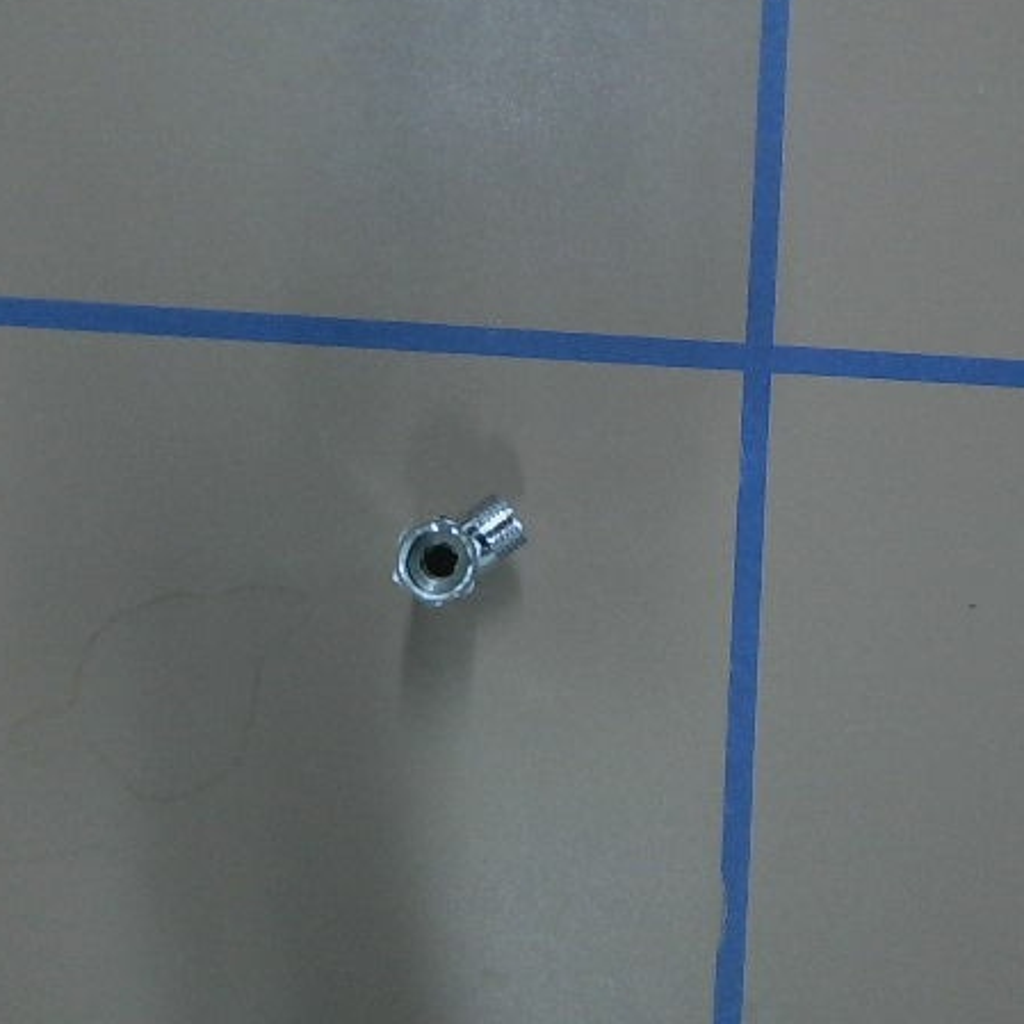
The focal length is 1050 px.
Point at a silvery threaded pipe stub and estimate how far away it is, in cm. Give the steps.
Position in the image: (448, 550)
Edges: (443, 516), (473, 590)
Size in pixels = √((473 - 443)² + (590 - 516)²) = 80 px
Real size ≈ 2.4 cm
Distance = focal length · real size / size in pixels = 1050 · 2.4 / 80 = 31.5 cm
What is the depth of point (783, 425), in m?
0.37
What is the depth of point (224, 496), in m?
0.36
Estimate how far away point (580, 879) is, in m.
0.36
